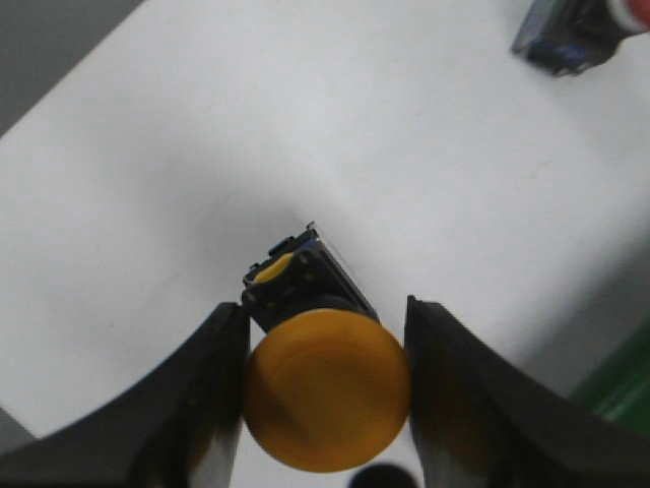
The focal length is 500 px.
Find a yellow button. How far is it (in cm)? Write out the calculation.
Location: (328, 380)
Endpoints: (244, 390), (409, 390)
Size in pixels = 409 - 244 = 165 px
Real size ~ 3.5 cm
Depth = focal length * real size / size in pixels = 500 * 3.5 / 165 = 10.6 cm
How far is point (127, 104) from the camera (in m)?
0.226
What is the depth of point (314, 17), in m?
0.234
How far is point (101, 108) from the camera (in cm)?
22.5
